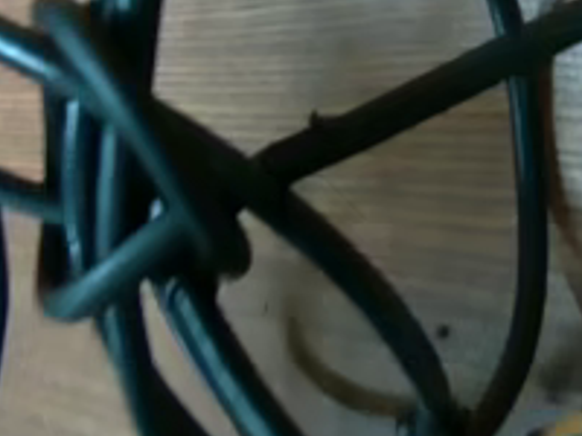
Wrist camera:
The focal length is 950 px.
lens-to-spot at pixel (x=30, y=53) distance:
5.2 inches
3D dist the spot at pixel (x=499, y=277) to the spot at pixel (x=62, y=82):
3.9 inches
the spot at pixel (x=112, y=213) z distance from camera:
5.2 inches
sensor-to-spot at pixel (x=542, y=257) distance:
7.1 inches
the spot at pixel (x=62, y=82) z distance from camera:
5.1 inches
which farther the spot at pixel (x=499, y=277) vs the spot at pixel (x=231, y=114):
The spot at pixel (x=231, y=114)
